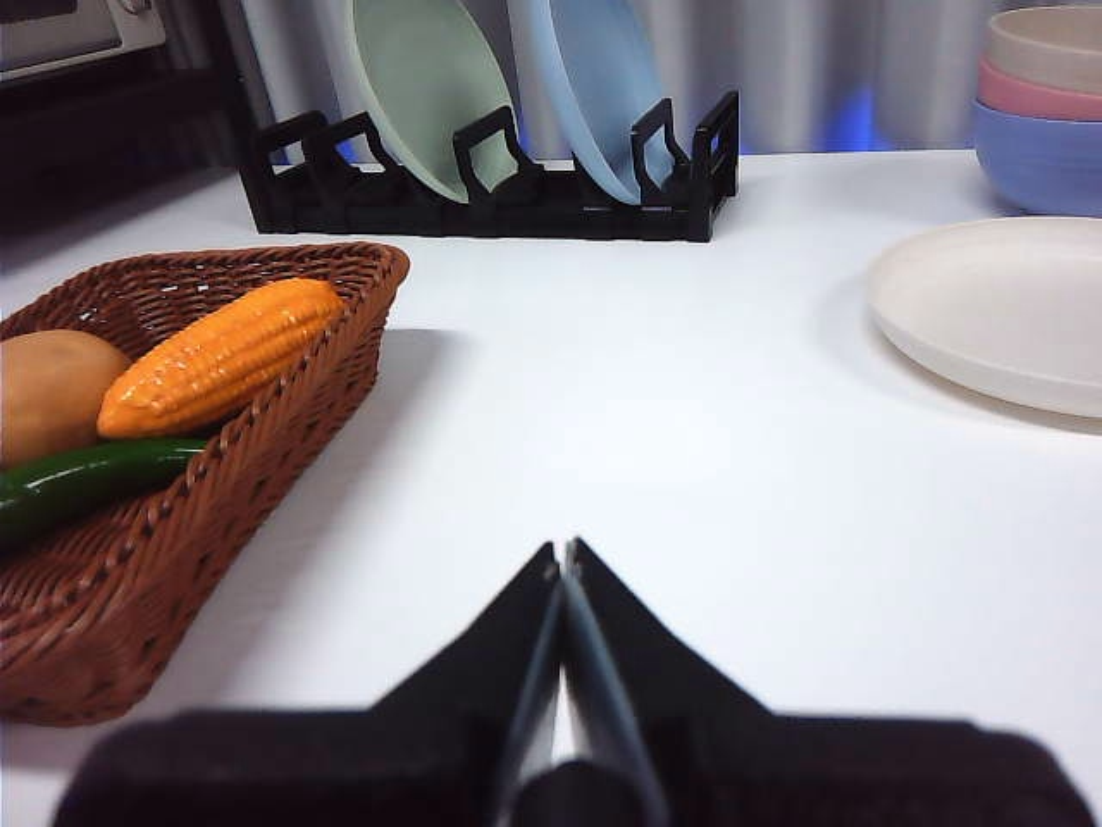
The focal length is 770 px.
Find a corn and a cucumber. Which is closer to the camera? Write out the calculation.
Corn: pixel (222, 354), depth ≈ 33.8 cm
Cucumber: pixel (86, 479), depth ≈ 30.2 cm
Compare the depths: 30.2 < 33.8
Closer to the camera: cucumber
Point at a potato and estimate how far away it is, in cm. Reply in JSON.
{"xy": [50, 391], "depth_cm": 30.9}
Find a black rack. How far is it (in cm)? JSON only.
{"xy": [500, 219], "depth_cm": 59.2}
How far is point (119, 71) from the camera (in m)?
0.757
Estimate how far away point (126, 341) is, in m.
0.425
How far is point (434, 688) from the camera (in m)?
0.083
